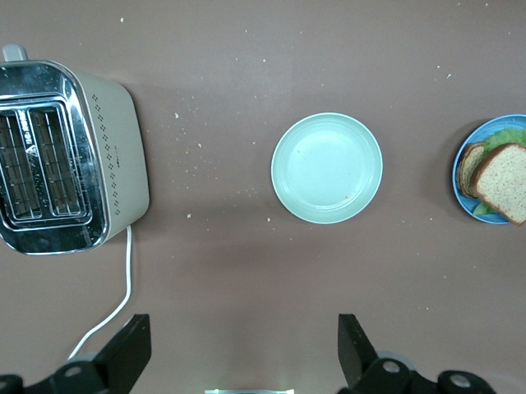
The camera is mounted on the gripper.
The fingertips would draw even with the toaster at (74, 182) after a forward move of 254mm.
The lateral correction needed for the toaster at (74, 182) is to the left.
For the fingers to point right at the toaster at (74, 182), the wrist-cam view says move up.
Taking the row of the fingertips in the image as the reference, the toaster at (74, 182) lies above it.
